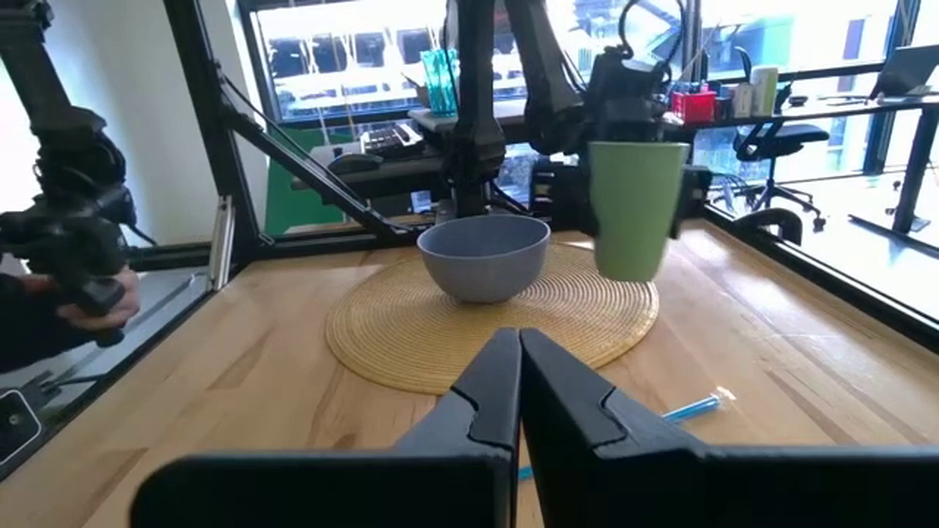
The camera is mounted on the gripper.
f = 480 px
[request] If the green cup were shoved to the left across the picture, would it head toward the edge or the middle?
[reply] The middle
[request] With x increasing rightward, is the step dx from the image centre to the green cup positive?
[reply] Yes
